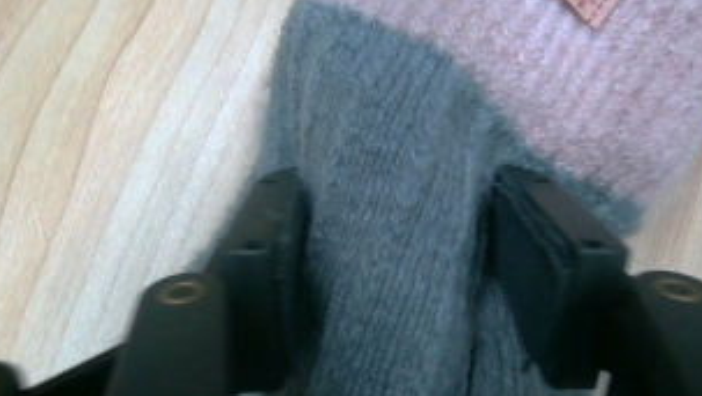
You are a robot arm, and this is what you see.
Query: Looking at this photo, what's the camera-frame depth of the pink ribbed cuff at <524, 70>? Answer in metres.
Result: ~0.086 m
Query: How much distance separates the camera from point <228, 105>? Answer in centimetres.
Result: ~12.8 cm
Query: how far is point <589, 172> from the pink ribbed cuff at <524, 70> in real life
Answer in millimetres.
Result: ~21 mm
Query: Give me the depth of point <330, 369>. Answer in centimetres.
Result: ~7.7 cm
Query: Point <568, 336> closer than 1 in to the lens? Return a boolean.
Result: false
